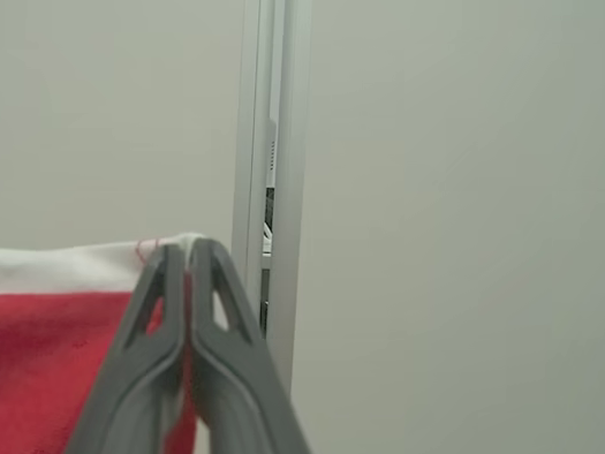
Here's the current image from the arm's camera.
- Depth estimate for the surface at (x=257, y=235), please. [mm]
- 595 mm from the camera.
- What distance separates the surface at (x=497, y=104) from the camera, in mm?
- The camera is 583 mm from the surface at (x=497, y=104).
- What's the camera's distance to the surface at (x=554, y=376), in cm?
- The depth is 59.3 cm.
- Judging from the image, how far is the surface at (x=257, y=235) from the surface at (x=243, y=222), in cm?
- roughly 1.9 cm
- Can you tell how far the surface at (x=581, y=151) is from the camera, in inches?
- The depth is 22.9 in.
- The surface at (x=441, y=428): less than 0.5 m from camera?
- Nope.
